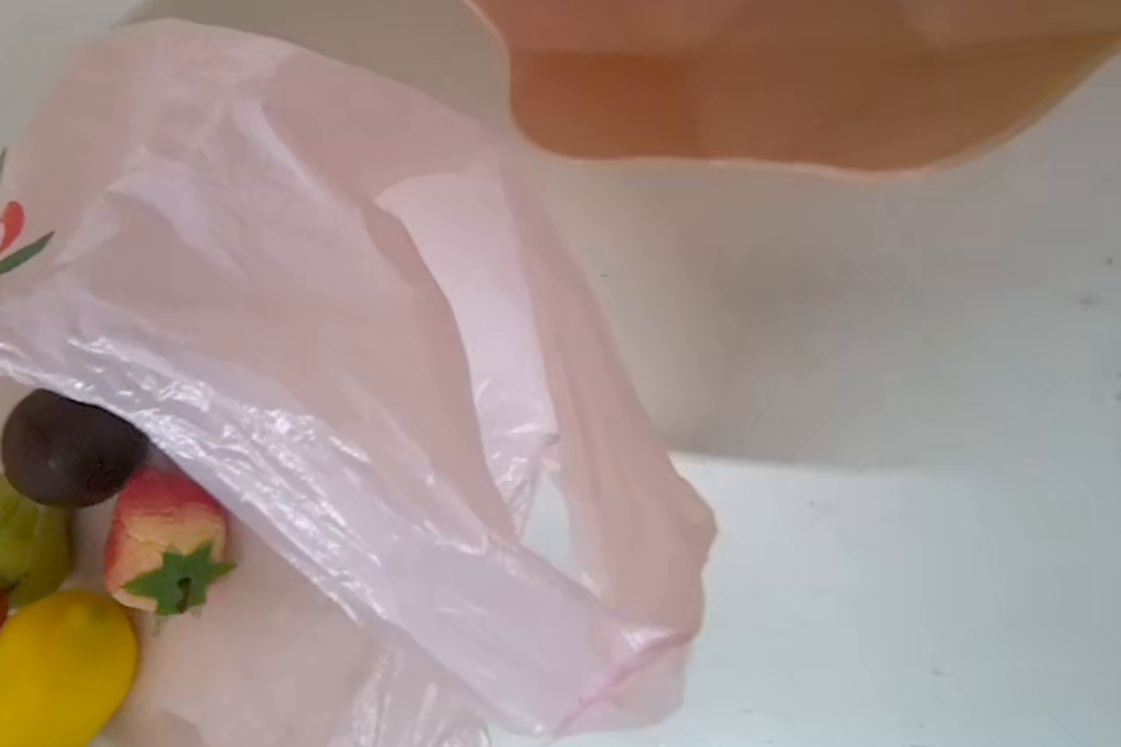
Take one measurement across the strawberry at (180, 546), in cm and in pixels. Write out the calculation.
Real size ≈ 5.3 cm
Opposite edges: (112, 526), (234, 562)
Apparent size = √((234 - 112)² + (562 - 526)²) = 127 px
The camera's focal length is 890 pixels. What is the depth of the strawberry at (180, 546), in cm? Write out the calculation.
Distance = focal length × real size / apparent size = 890 × 5.3 / 127 = 37.1 cm
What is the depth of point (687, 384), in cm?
27.7
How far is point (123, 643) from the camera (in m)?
0.419
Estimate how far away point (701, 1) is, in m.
0.264
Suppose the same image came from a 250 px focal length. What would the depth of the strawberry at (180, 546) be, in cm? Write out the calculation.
Distance = focal length × real size / apparent size = 250 × 5.3 / 127 = 10.4 cm
